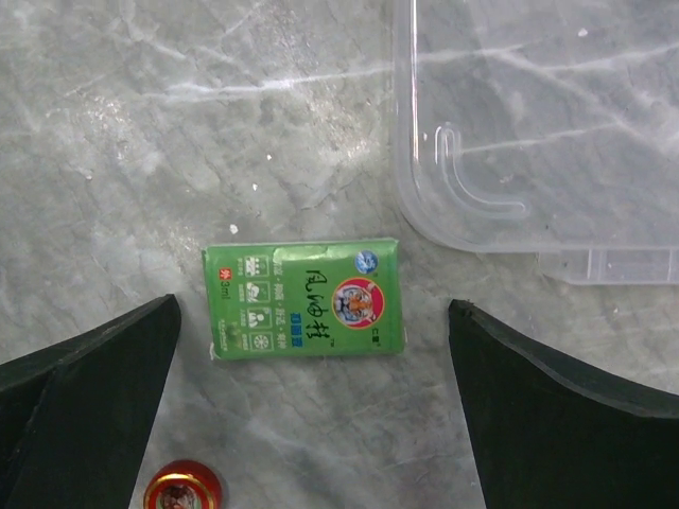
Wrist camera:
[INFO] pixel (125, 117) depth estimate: 14.6 centimetres
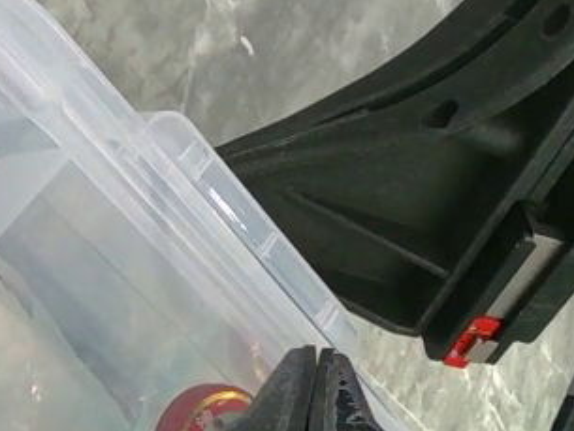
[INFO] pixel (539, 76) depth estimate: 17.5 centimetres
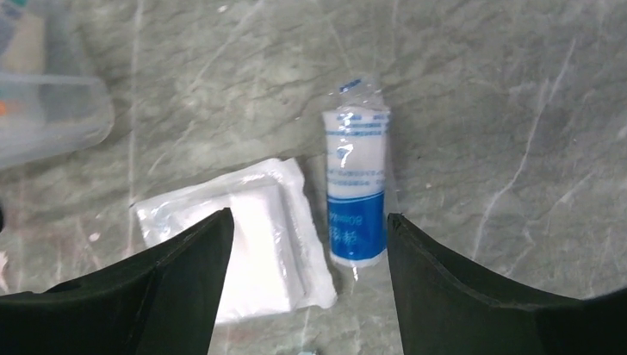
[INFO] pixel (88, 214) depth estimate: 25.1 centimetres
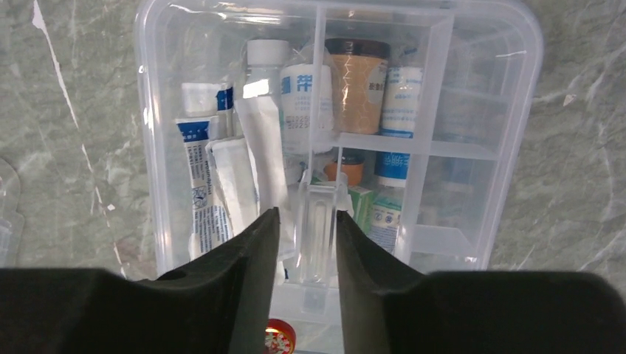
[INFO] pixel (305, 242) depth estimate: 16.4 centimetres
